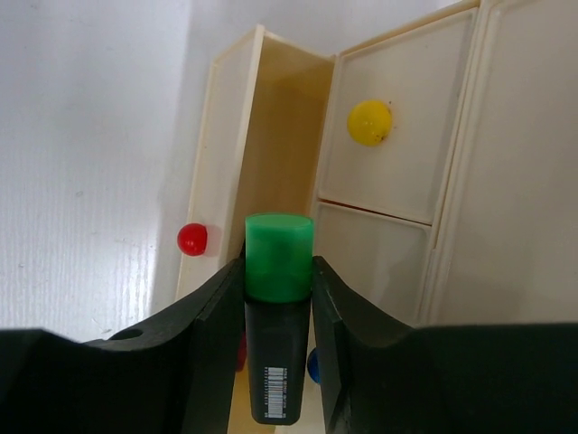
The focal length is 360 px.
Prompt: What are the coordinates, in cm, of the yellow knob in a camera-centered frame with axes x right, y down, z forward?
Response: (3.3, -4.0, 14.8)

